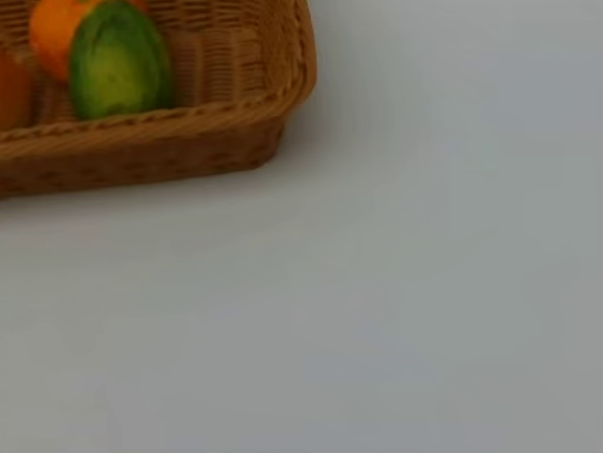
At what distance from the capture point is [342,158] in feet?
1.829

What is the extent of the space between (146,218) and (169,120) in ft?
0.225

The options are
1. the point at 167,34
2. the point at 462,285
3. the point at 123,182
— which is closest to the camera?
the point at 462,285

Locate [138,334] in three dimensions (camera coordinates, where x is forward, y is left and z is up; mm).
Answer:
(479, 85, -56)

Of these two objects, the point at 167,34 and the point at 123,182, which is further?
the point at 167,34

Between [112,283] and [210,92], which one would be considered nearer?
[112,283]

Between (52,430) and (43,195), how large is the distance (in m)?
0.167

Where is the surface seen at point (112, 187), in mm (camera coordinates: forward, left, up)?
(556, 114, 24)

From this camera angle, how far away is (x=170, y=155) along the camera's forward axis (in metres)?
0.529

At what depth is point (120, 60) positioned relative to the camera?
51.7 cm

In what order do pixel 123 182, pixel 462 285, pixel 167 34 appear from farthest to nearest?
pixel 167 34
pixel 123 182
pixel 462 285

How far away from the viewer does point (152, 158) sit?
52.8 centimetres

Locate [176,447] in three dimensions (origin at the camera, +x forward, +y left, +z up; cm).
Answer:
(43.1, 5.8, -10.3)

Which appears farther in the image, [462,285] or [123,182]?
[123,182]

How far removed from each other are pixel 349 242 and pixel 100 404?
0.158 meters

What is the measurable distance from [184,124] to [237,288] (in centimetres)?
9.3

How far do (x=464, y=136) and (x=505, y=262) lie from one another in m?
0.103

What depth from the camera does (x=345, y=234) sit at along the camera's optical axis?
0.514 m

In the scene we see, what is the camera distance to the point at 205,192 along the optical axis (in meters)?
0.549

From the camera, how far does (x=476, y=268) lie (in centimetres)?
48.7

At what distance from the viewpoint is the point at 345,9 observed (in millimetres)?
666

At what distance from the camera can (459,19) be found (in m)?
0.642

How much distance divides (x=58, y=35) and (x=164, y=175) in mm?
112
